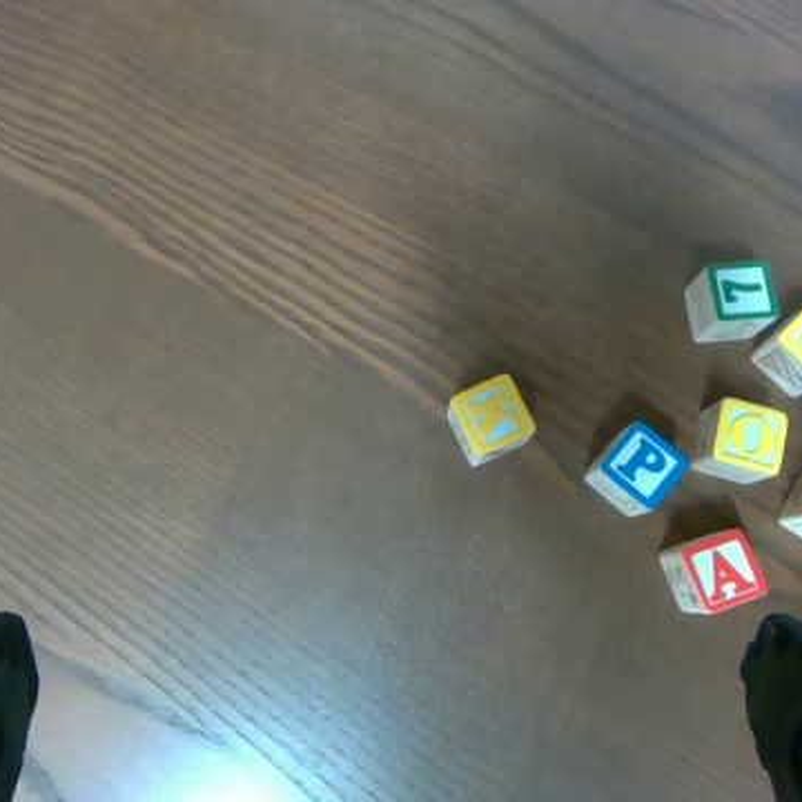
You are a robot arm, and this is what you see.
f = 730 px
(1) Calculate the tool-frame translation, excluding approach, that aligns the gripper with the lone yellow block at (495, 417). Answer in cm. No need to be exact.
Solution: 5cm right, 8cm down
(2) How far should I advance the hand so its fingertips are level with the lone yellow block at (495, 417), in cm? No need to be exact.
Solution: 22cm
